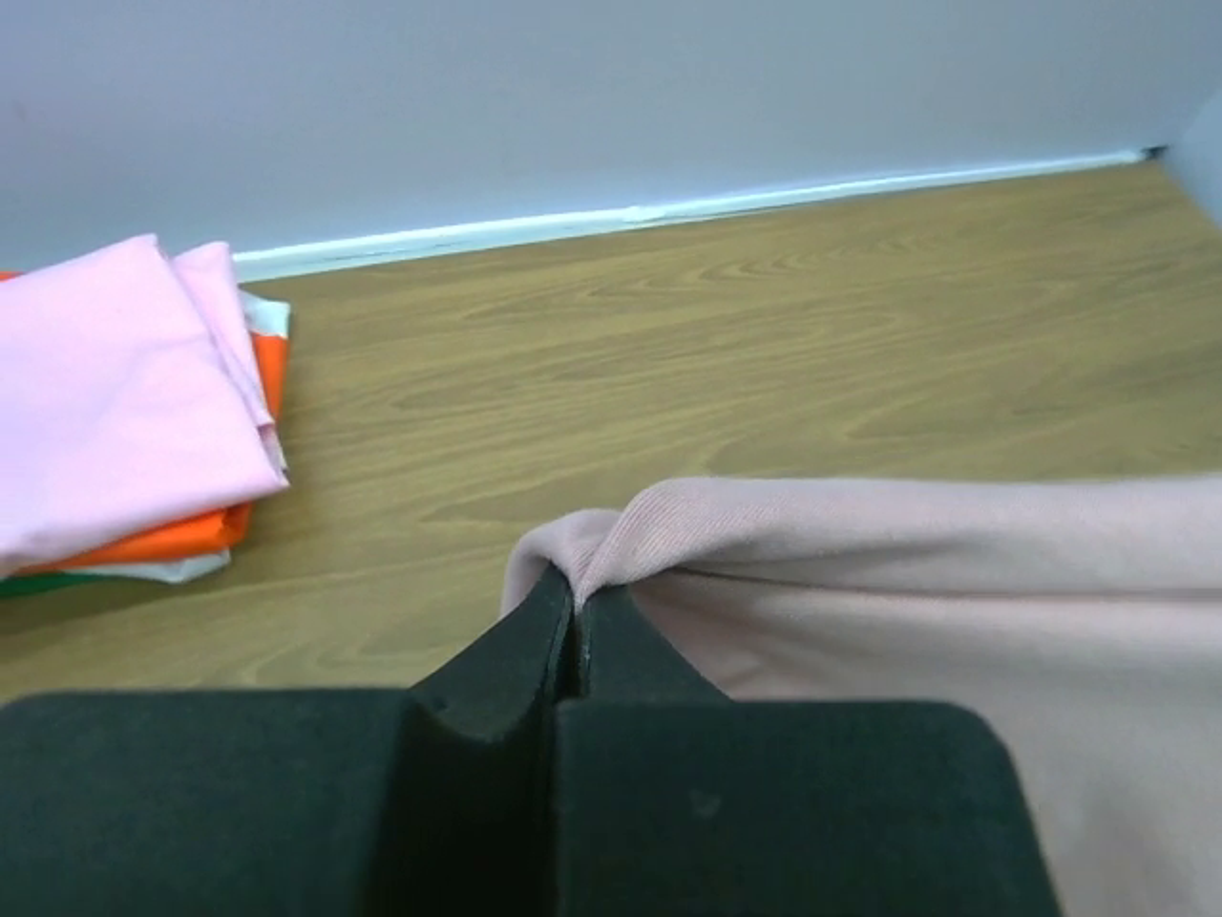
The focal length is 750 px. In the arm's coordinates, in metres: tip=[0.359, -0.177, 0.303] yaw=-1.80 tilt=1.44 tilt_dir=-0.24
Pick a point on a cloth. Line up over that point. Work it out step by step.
Cloth: pixel (128, 434)
Going straight down, the gripper lands at: (570, 797)
Gap right in the picture ≈ -0.241 m
Gap up in the picture ≈ 0.162 m
Picture right, in the arm's axes = (cos(yaw), sin(yaw)) = (cos(-1.80), sin(-1.80)) = (-0.227, -0.974)
Picture up, in the arm's axes = (-sin(yaw), cos(yaw)) = (0.974, -0.227)
Move = gap right × picture right + gap up × picture up = -0.241 × (-0.227, -0.974) + 0.162 × (0.974, -0.227) = (0.212, 0.198) m
New position = tip + move = (0.359, -0.177) + (0.212, 0.198) = (0.571, 0.021) m
Distance to move = √(0.212² + 0.198²) = 0.290 m
Already lined up (within 0.02 m)? 0.290 ≥ 0.02, so no
